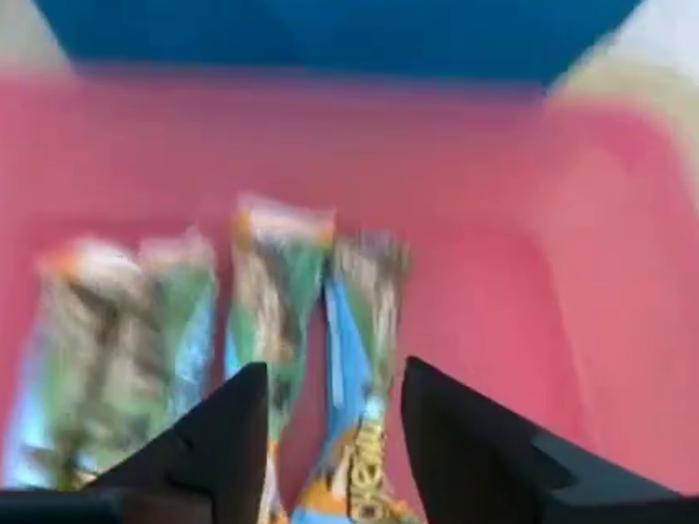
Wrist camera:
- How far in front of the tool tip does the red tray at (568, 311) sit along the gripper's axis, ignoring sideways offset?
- Still 10.5 cm.
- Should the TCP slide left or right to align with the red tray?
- That's right.
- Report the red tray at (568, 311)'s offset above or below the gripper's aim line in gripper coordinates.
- It's 2.9 cm down.
